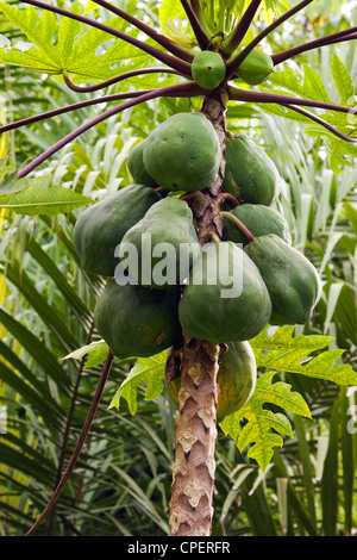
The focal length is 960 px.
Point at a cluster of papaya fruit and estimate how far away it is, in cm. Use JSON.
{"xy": [179, 288], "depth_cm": 170.3}
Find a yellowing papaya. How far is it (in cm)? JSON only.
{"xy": [230, 379], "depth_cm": 173.5}
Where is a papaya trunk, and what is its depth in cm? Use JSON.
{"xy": [198, 380], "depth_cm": 160.8}
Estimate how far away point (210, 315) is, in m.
1.54
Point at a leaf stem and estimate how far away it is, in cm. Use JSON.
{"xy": [80, 445], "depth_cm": 182.4}
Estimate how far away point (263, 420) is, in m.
2.05
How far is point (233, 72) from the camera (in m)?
1.78
